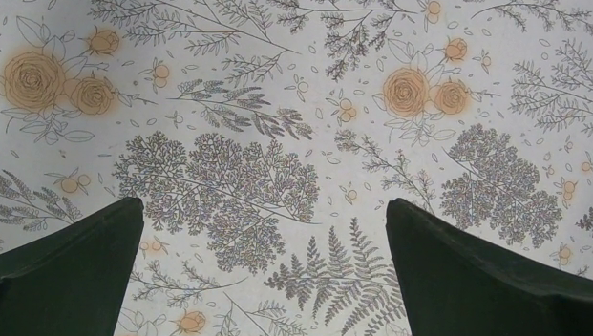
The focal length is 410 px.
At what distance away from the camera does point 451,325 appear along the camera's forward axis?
0.10 metres

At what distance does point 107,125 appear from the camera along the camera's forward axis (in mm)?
289

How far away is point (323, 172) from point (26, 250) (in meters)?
0.25

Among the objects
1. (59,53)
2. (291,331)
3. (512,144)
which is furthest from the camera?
(512,144)

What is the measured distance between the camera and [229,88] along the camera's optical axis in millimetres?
305

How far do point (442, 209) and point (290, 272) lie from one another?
0.455 ft

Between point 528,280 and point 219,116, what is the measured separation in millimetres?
254

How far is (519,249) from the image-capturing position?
377mm

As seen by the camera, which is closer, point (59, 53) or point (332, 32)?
point (59, 53)

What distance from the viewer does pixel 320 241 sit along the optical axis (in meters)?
0.34

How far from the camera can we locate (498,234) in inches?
14.58

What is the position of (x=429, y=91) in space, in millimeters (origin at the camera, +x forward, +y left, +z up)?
(341, -108, 63)

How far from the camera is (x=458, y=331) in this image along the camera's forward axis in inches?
3.87

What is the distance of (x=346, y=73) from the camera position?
324mm

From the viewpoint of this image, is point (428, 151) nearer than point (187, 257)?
No

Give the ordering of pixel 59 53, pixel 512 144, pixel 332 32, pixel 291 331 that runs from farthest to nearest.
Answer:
pixel 512 144 > pixel 291 331 > pixel 332 32 > pixel 59 53

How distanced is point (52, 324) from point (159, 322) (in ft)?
0.81

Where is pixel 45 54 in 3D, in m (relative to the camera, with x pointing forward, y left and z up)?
(0.274, 0.177, 0.080)

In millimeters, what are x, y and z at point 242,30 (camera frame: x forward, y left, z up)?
(302, 41, 103)

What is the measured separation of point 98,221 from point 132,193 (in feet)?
0.64

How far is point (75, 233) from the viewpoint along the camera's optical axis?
0.342 feet

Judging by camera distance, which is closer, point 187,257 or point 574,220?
point 187,257

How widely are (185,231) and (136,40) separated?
0.15 metres
